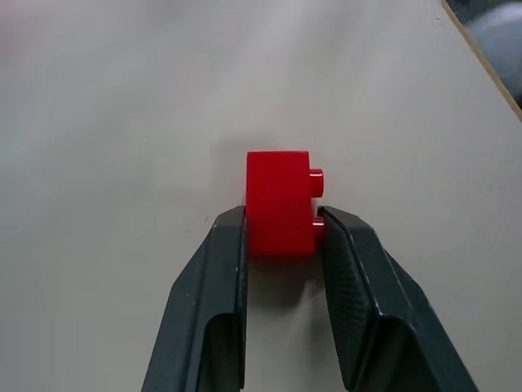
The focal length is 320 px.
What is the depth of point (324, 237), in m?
0.090
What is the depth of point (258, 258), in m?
0.088
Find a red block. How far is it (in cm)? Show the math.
Position in the image: (283, 184)
Endpoints: (284, 151), (284, 255)
Span in pixels = 255 - 151 = 104 px
Actual span: about 3.1 cm
Depth = focal length * actual span / span in pixels = 320 * 3.1 / 104 = 9.5 cm
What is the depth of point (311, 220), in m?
0.088
